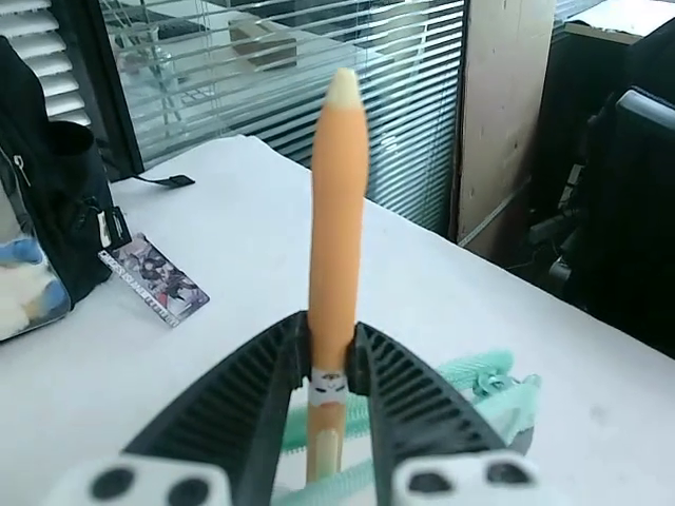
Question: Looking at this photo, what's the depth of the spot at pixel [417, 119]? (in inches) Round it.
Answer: 45 inches

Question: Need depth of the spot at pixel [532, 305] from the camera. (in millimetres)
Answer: 475 millimetres

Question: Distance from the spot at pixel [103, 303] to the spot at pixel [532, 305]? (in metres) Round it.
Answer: 0.42 metres

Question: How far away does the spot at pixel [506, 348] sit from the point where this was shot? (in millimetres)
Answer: 433 millimetres

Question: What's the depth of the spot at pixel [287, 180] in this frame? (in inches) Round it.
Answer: 25 inches

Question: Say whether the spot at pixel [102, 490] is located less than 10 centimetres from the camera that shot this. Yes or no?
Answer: yes

